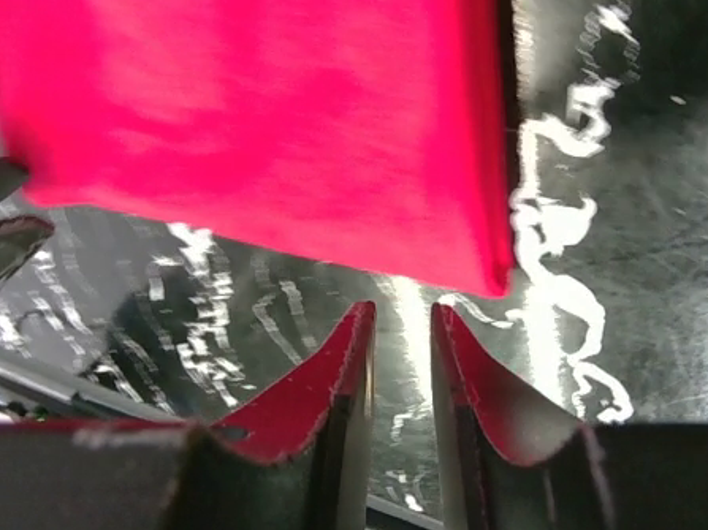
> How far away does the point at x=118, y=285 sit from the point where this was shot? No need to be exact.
359 millimeters
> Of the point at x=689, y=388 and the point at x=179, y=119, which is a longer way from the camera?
the point at x=179, y=119
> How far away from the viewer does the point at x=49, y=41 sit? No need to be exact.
228 millimeters
